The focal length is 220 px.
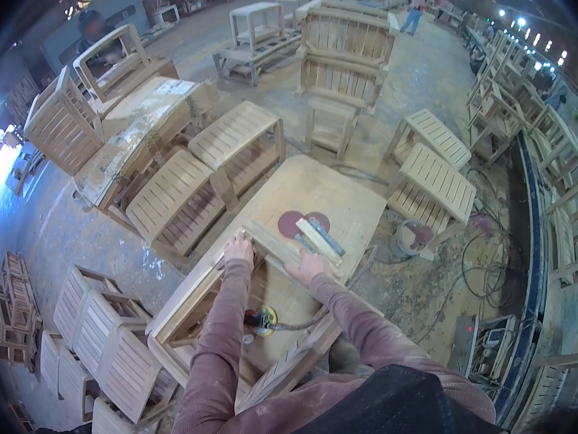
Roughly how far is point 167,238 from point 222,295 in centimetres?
104.9

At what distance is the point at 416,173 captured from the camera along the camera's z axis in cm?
101.9

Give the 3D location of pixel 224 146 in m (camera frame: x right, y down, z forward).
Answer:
(-0.346, -0.376, 1.120)

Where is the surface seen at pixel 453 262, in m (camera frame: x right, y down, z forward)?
(1.184, 0.327, 1.252)

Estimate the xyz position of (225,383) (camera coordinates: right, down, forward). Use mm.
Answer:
(-95, 247, 252)

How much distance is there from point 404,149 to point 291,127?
0.921 meters

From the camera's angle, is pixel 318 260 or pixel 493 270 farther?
pixel 493 270

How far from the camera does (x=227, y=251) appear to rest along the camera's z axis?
0.516 meters

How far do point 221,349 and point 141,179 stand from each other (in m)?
1.812

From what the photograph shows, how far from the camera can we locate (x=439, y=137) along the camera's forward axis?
3.747 ft

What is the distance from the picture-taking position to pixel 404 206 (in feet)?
4.377

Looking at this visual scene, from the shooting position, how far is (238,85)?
6.606 ft

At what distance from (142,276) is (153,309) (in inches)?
9.77

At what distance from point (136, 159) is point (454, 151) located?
1859 millimetres

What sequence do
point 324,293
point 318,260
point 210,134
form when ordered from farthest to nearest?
point 210,134 > point 318,260 > point 324,293

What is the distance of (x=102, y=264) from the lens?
1306 mm

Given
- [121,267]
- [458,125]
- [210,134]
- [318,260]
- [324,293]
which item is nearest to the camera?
[324,293]

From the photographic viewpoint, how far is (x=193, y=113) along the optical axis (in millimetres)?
1122

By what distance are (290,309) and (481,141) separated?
2405mm

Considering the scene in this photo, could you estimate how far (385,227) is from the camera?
4.657 feet

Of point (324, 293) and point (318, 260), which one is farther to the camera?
point (318, 260)

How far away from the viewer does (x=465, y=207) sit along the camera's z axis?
95.8cm
